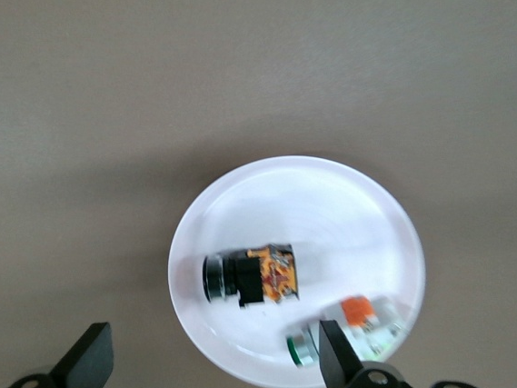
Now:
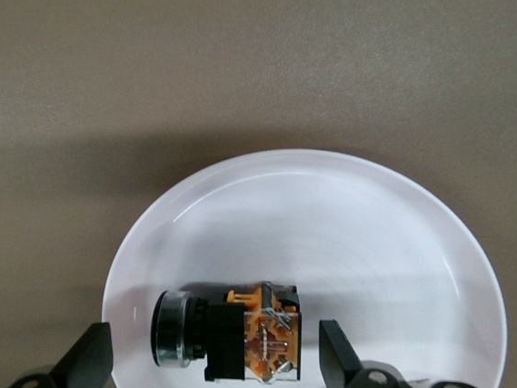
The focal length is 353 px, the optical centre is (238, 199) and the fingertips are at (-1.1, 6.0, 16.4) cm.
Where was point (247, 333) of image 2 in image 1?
[262, 272]
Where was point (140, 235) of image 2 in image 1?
[187, 222]
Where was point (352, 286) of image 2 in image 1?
[326, 239]
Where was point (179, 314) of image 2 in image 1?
[219, 268]
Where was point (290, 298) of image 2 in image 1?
[287, 250]
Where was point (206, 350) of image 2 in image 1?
[238, 287]
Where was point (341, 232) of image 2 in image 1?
[315, 205]
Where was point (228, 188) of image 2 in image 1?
[240, 185]
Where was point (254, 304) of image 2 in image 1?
[265, 255]
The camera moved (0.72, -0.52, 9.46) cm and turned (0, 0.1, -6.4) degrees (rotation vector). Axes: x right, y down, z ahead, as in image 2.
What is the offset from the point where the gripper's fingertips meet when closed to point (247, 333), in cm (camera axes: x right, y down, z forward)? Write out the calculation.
Same point in image 1: (262, 272)
Lens distortion: small
With the camera's turn undone = (262, 272) rotated by (0, -0.1, 6.4) degrees = (253, 274)
Disparity in y = 274 - 333 = -59 px
Pixels from centre = 274 - 199 = 75 px
Depth = (focal length × move down - pixels from centre × move ahead) / disparity = (353 × (-0.52) - 75 × 9.46) / (-59) = (-183.56 - 709.5) / (-59) = -893.06 / (-59) = 15.1 cm
Right of the camera = (x - centre x) × depth / focal length = (247 - 238) × 15.1 / 353 = 0.4 cm
Down from the camera = (y - centre y) × depth / focal length = (333 - 199) × 15.1 / 353 = 5.7 cm
From the fingertips = (right, down, depth) - fingertips = (0.4, 5.7, 15.1) - (-1.1, 6.0, 16.4) = (1.5, -0.3, -1.3) cm
Between the fingers? yes
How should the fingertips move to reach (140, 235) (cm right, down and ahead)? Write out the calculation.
Same point in image 1: (187, 222)
Lens distortion: small
With the camera's turn undone = (187, 222) rotated by (0, -0.1, 6.4) degrees = (184, 216)
Disparity in x = 184 - 140 = 44 px
Pixels from centre = 184 - 238 = -54 px
Depth = (focal length × move right - pixels from centre × move ahead) / disparity = (353 × 0.72 - (-54) × 9.46) / 44 = (254.16 - (-510.84)) / 44 = 765 / 44 = 17.4 cm
Right of the camera = (x - centre x) × depth / focal length = (140 - 238) × 17.4 / 353 = -4.8 cm
Down from the camera = (y - centre y) × depth / focal length = (235 - 199) × 17.4 / 353 = 1.8 cm
From the fingertips = (right, down, depth) - fingertips = (-4.8, 1.8, 17.4) - (-1.1, 6.0, 16.4) = (-3.7, -4.2, 1.0) cm
Between the fingers? no
